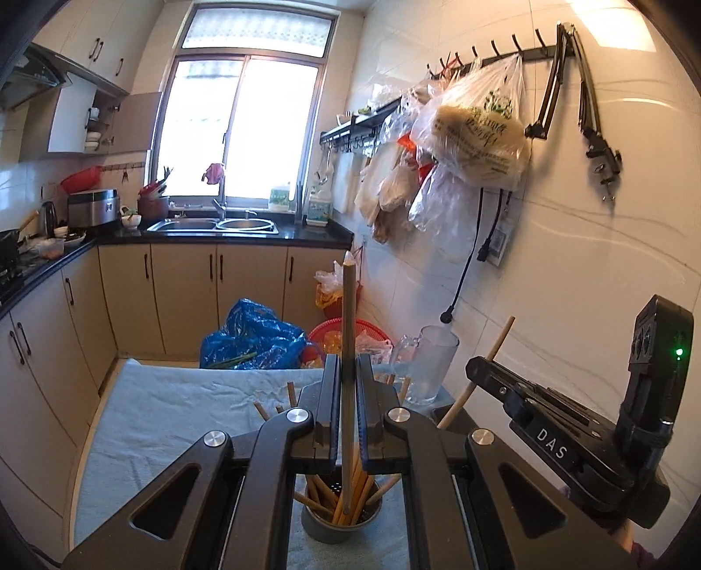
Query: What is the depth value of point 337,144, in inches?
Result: It's roughly 60.6 inches from the lens.
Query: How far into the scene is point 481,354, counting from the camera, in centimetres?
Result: Maybe 61.8 centimetres.
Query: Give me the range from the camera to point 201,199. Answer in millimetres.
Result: Around 1594 millimetres.
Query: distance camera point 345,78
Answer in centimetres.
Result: That's 148.7 centimetres.
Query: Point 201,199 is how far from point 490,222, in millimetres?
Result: About 1767 millimetres.
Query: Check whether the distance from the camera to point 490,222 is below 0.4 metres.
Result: no
